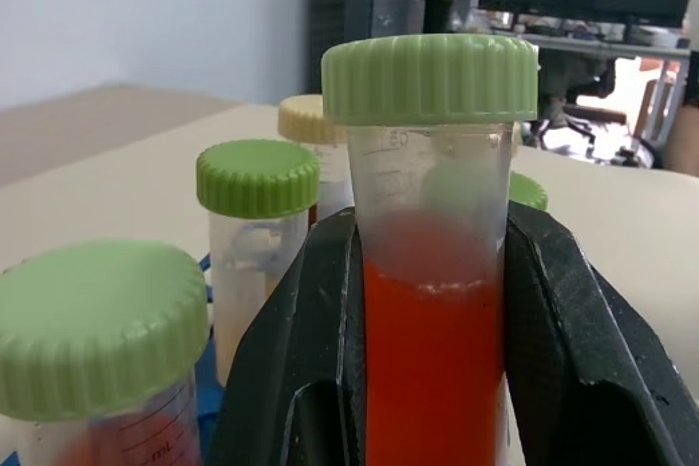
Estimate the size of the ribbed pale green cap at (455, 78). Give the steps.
Physical size ≈ 3.1 cm
Endpoints: (323, 82), (536, 77)
Apparent size = sqrt((536 - 323)^2 + (82 - 77)^2) = 213 px
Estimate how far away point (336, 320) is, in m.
0.064
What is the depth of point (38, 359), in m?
0.078
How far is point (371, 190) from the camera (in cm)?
8.0
